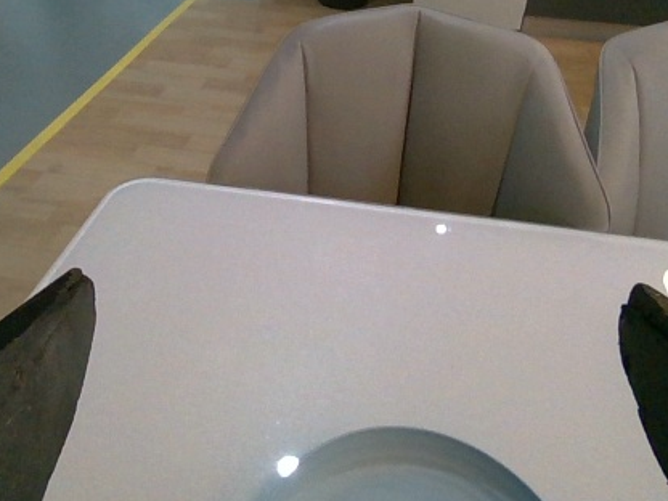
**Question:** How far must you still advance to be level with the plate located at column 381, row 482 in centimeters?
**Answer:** 18.9

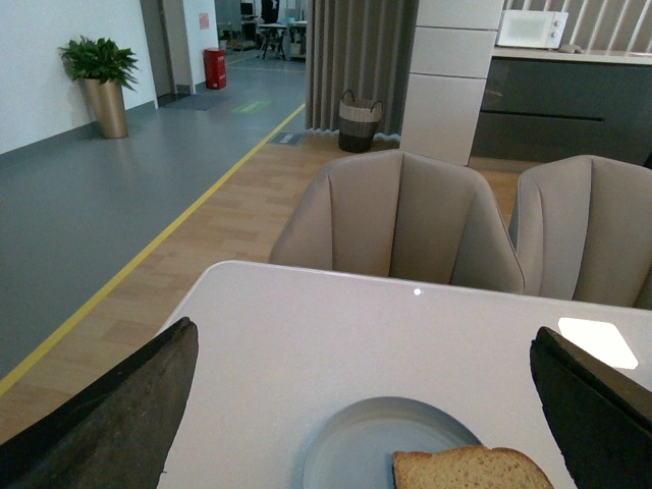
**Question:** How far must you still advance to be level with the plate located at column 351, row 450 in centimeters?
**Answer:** 19.3

